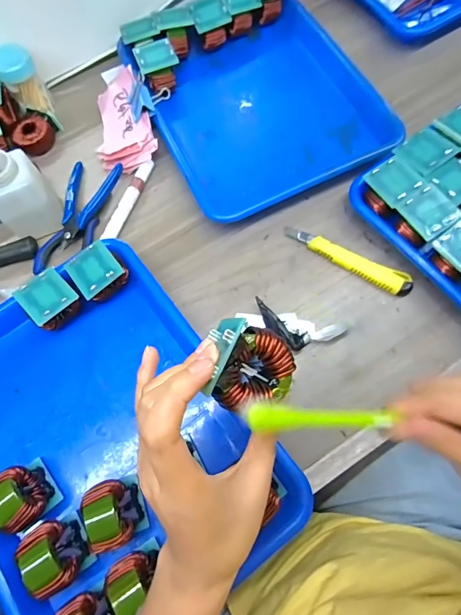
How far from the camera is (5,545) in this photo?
1.026ft

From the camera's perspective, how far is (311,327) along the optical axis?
1.245 feet

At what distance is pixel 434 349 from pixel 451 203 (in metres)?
0.142

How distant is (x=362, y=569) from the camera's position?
0.317 m

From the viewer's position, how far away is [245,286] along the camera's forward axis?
404 mm

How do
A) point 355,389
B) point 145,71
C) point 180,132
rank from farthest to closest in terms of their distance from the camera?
point 180,132, point 145,71, point 355,389

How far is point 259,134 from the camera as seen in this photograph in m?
0.506

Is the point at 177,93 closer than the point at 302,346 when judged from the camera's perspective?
No

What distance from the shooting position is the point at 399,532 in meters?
0.368

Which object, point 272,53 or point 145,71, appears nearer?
point 145,71

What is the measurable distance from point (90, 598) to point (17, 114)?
542mm

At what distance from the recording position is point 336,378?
365 mm

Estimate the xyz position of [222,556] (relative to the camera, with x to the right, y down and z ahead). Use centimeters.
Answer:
(-0.4, 12.9, 19.4)

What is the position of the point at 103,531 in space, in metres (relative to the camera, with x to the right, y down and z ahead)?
(-0.099, 0.174, 0.290)

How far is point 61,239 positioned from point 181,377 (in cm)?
32.4

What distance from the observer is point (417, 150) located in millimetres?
398

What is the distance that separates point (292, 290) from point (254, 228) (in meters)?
0.088

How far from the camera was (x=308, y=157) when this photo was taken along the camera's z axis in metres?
0.465

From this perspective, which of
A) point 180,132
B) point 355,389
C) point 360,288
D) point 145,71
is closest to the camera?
point 355,389

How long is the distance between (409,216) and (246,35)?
36.3 centimetres

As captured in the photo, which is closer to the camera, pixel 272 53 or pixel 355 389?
pixel 355 389

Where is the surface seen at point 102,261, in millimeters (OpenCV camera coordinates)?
(-126, -45, 367)

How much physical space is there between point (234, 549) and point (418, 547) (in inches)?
9.71
